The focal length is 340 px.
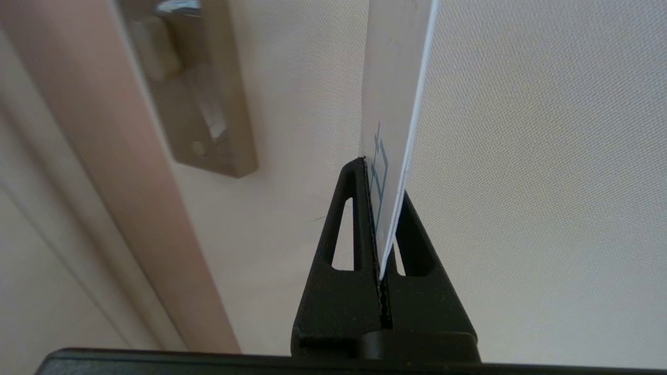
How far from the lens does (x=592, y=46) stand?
106 mm

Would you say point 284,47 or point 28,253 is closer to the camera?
point 284,47

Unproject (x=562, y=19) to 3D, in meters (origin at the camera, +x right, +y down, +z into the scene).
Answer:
(0.074, -0.055, 0.104)

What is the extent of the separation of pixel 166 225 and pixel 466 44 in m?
0.558

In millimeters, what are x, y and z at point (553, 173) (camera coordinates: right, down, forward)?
(91, -6, 135)

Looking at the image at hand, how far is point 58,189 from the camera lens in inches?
20.20

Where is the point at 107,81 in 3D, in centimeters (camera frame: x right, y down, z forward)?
(-27.2, -13.0, 39.5)

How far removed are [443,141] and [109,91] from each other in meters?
0.429

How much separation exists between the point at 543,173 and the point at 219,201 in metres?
0.234

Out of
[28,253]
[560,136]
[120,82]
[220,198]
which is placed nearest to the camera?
[560,136]

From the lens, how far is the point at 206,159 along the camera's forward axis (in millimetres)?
236

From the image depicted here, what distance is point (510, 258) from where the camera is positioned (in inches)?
6.66

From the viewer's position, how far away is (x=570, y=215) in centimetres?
14.2

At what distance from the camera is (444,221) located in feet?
0.567

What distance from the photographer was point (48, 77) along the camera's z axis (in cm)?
45.1

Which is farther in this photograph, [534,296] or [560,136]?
[534,296]

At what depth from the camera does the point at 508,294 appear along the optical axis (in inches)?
7.28

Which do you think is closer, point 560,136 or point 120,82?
point 560,136

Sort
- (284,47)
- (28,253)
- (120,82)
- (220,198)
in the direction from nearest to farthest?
(284,47) < (220,198) < (120,82) < (28,253)

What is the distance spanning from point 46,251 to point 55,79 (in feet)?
0.860

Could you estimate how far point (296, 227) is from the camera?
0.240 m

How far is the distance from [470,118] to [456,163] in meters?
0.023

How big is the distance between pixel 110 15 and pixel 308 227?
0.295 meters
